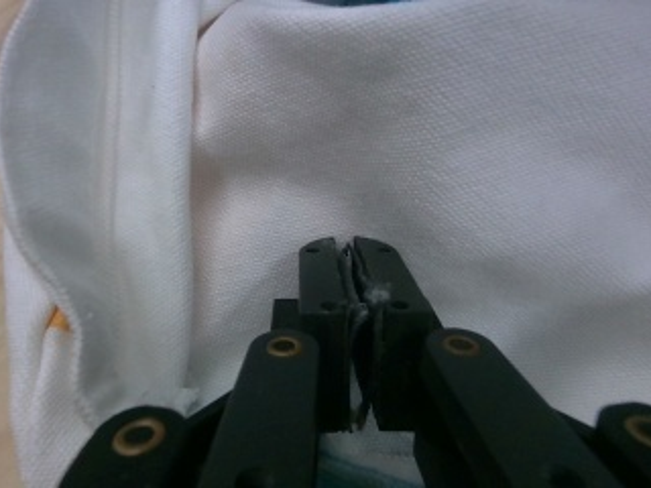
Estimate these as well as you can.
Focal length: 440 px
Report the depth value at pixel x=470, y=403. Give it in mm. Maybe 60 mm.
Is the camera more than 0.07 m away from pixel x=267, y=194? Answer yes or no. yes
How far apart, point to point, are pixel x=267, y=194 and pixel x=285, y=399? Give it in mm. approx 73 mm
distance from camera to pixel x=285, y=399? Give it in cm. About 6.0 cm from the camera.
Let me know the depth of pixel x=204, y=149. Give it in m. Its depth is about 0.121 m.
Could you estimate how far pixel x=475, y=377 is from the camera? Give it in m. Roughly 0.065 m from the viewpoint.
